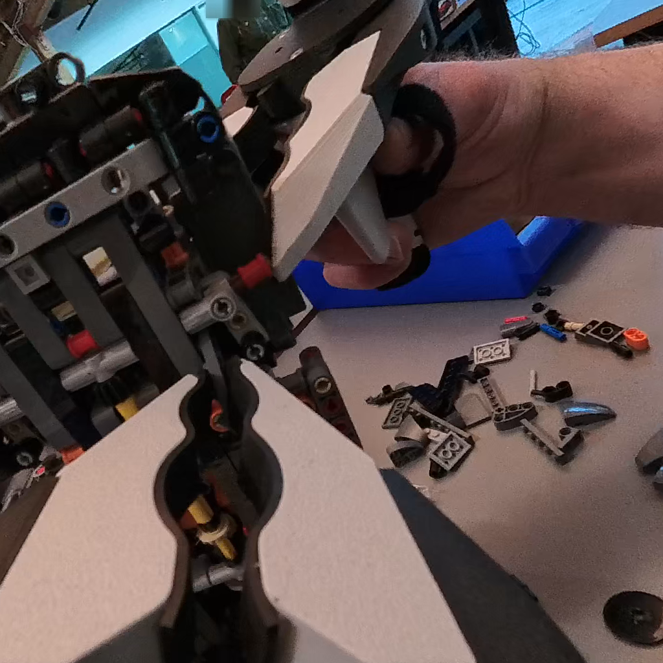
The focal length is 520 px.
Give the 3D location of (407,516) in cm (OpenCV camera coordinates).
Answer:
(1.2, 3.1, 8.6)

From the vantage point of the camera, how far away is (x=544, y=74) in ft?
0.886

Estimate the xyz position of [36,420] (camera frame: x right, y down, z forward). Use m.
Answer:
(-0.080, 0.024, 0.125)

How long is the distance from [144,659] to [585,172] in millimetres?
278

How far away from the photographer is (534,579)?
0.867ft

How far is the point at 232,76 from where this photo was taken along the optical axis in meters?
3.386

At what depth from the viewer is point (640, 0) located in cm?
160.1

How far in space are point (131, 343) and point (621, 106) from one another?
234 mm

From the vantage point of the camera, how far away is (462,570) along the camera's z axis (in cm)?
7.6

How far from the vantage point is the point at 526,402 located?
37.5 cm

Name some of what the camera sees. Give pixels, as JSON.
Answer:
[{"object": "blue bin", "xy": [440, 268]}]

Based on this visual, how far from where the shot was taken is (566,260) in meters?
0.501

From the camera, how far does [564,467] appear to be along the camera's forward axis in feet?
1.035
